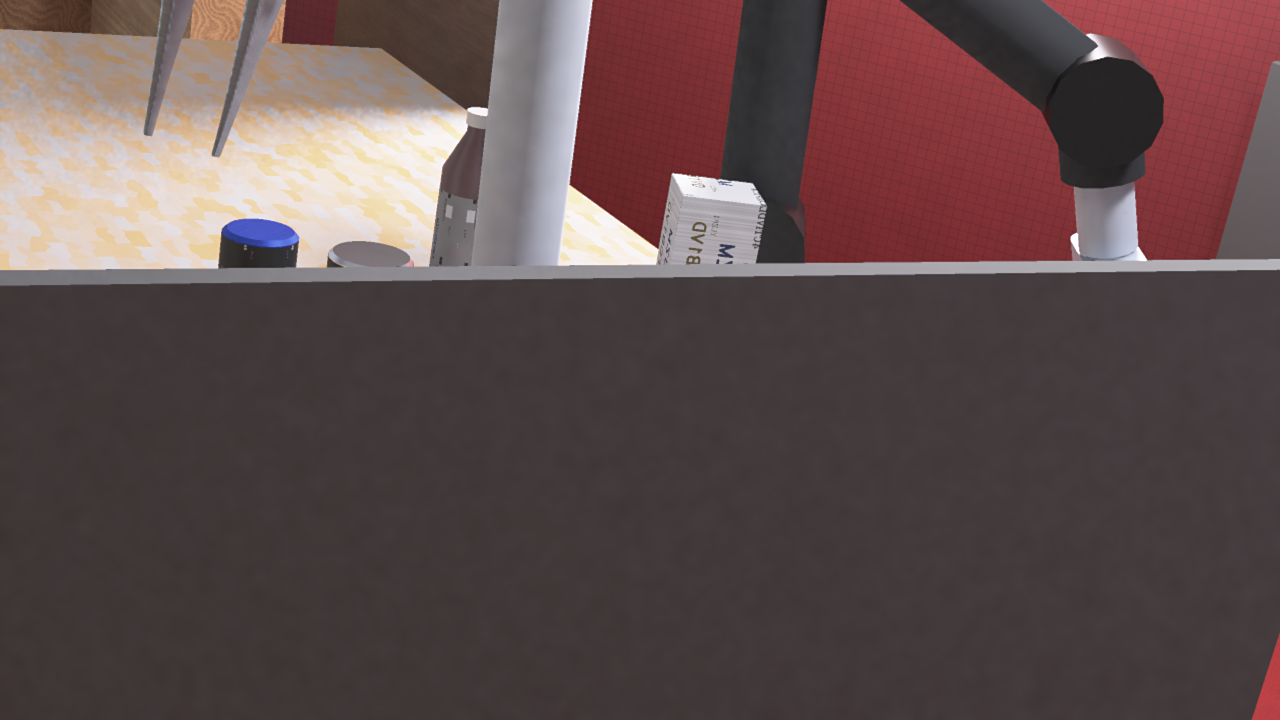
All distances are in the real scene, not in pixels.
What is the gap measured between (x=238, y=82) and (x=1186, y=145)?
2921 millimetres

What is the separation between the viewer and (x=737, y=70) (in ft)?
5.686

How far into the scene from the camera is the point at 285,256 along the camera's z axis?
163.7cm

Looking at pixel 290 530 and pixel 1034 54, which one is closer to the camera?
pixel 290 530

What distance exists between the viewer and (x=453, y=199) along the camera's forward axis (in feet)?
6.087

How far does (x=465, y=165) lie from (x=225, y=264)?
0.299 metres

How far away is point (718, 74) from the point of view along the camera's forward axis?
4166 mm

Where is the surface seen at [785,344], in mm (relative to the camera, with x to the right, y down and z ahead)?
(83, -9, 1099)

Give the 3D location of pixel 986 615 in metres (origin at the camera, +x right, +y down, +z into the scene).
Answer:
(0.229, 0.169, 1.269)

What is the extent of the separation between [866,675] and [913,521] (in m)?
0.111

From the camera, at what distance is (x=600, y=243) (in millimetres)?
2180

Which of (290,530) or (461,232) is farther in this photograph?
(461,232)

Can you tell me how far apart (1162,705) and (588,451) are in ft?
1.848

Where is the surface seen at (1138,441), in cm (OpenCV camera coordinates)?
(33.0, 5.4, 127.2)

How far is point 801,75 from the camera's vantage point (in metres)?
1.715

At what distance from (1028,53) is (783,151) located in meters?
0.232

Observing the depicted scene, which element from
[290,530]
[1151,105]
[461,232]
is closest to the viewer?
[290,530]

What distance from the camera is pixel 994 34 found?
1670 mm

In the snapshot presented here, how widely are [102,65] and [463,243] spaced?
913 millimetres

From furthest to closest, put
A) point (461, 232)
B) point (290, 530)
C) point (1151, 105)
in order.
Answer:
point (461, 232)
point (1151, 105)
point (290, 530)

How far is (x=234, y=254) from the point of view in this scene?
162.7 cm

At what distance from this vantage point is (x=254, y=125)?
239.9 cm
